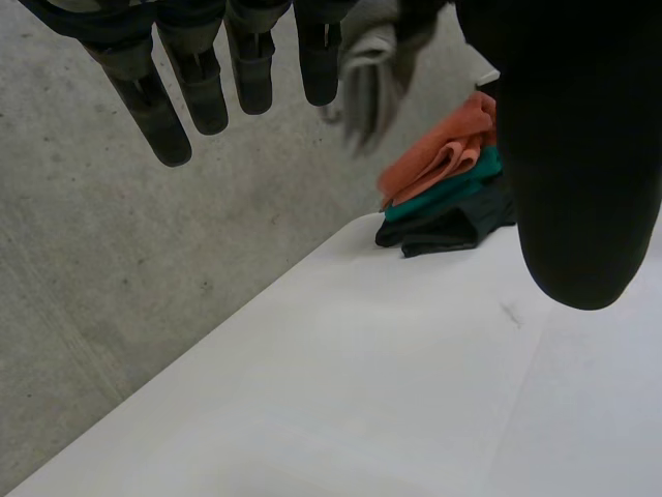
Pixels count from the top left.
The depth of pixel column 72, row 282 is 22.7 inches.
The distance from the camera to pixel column 232, row 419 is 17.2 inches.
In terms of distance to the camera, between pixel column 491, row 428 and pixel column 48, row 97 the larger belongs to pixel column 48, row 97.
The actual distance between pixel column 98, row 286 and pixel column 72, row 282 is close to 1.4 inches.
Checking pixel column 325, row 228 against pixel column 18, row 343, the farther from the camera turns out to be pixel column 325, row 228.
The Euclidean distance from pixel column 491, row 428 to pixel column 232, row 419 measures 10.6 inches.
Pixel column 98, row 286 lies at roughly 23.6 inches from the camera.
